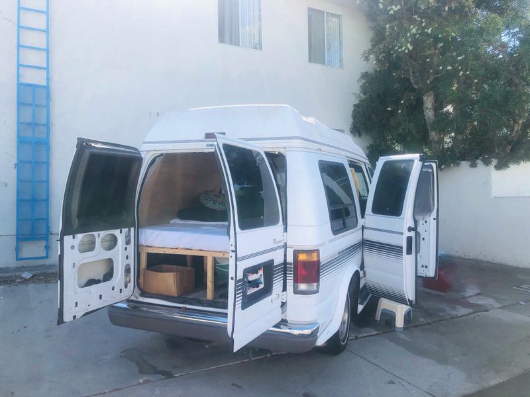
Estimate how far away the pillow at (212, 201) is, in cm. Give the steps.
Endpoints: (199, 200), (225, 200)
True span ≈ 32.7 cm
Span in pixels = 225 - 199 = 26 px
Focal length ≈ 440 px
Distance from the camera = focal length × true span / span in pixels = 440 × 32.7 / 26 = 553.4 cm
